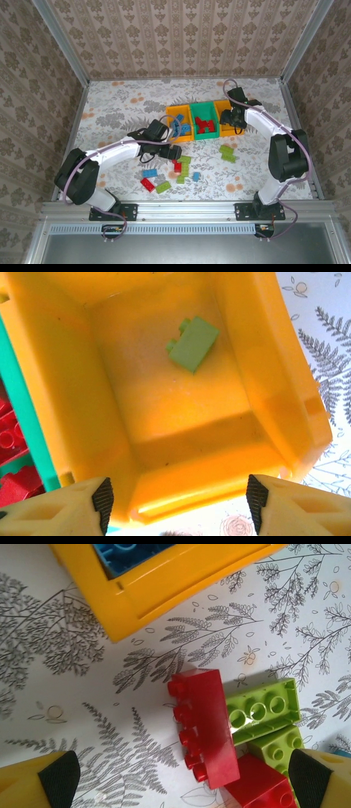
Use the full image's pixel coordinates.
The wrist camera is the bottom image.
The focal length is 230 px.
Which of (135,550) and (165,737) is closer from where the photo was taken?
(135,550)

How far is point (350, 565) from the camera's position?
17.9cm

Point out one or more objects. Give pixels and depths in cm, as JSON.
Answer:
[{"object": "red brick", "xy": [206, 727], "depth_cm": 11.7}]

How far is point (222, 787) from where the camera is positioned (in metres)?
0.142

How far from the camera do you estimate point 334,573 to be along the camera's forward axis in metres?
0.175

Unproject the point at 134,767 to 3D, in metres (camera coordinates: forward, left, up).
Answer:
(0.140, 0.026, -0.057)

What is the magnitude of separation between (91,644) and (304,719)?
0.541ft

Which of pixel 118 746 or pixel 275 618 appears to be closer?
pixel 118 746

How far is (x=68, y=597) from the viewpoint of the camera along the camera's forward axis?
0.412ft

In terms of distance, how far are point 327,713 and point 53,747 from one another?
0.659 feet

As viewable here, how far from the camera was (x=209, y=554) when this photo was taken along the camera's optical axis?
105 millimetres

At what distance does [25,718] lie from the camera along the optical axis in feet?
0.403

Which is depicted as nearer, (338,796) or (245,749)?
(338,796)

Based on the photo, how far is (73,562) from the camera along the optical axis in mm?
70

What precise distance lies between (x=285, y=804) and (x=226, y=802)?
4.1 cm

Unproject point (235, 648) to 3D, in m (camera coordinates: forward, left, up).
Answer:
(0.155, -0.042, 0.019)

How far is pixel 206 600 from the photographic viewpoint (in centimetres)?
14.8

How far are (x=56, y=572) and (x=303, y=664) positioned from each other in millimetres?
177
